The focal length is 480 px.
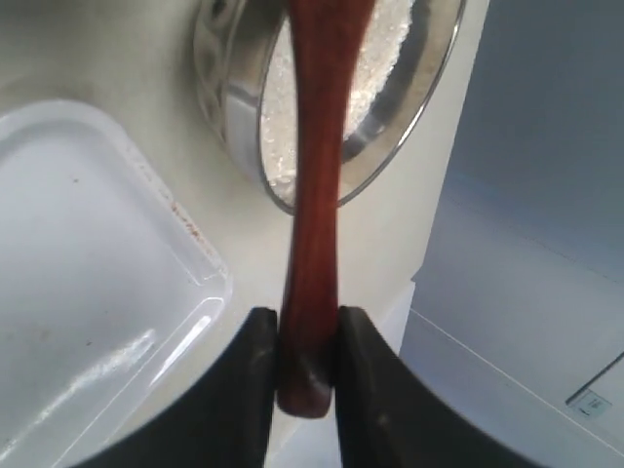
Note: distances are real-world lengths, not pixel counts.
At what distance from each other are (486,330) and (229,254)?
1185 millimetres

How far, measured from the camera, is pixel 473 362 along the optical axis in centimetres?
151.1

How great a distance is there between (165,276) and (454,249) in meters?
0.97

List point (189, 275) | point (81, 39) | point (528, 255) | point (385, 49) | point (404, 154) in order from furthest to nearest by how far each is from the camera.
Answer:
point (528, 255), point (404, 154), point (189, 275), point (385, 49), point (81, 39)

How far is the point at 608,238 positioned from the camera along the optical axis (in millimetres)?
860

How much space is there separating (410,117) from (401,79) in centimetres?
2.1

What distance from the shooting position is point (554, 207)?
2.890 ft

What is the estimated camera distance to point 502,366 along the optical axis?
1.41 metres

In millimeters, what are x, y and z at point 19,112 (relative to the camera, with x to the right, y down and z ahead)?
(-90, -31, 150)

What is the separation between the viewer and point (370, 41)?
232 mm

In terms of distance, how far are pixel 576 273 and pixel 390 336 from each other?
438 mm

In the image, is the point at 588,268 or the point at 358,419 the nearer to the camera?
the point at 358,419

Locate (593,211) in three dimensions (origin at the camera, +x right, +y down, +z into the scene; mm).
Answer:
(487, -5, 837)

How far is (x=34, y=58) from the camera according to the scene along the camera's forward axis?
0.508ft

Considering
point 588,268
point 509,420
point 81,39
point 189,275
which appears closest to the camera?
point 81,39

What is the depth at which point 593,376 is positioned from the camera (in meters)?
1.19

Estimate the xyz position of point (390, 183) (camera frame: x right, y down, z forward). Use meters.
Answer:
(0.077, -0.029, 0.465)

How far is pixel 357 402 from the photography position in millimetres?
83

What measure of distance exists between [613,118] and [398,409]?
30.33 inches

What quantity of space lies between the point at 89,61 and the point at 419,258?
0.61 meters

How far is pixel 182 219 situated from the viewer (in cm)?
23.4

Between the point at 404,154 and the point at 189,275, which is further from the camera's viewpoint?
the point at 404,154

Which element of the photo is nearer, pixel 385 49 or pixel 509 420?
pixel 385 49
